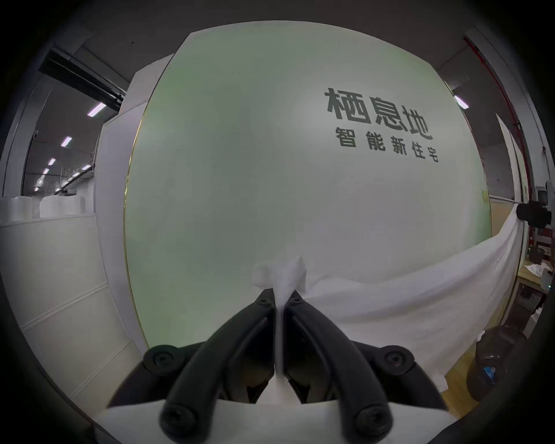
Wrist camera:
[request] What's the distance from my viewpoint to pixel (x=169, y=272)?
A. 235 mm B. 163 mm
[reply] A.
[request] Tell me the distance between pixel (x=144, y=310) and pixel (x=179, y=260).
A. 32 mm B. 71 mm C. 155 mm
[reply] C.
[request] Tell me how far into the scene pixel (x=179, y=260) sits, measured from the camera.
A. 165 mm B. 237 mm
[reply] B.
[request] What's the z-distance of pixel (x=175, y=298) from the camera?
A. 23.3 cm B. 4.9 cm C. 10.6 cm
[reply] A.
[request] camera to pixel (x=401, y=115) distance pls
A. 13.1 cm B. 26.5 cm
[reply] B.
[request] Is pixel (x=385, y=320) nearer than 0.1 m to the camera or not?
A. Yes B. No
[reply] B.
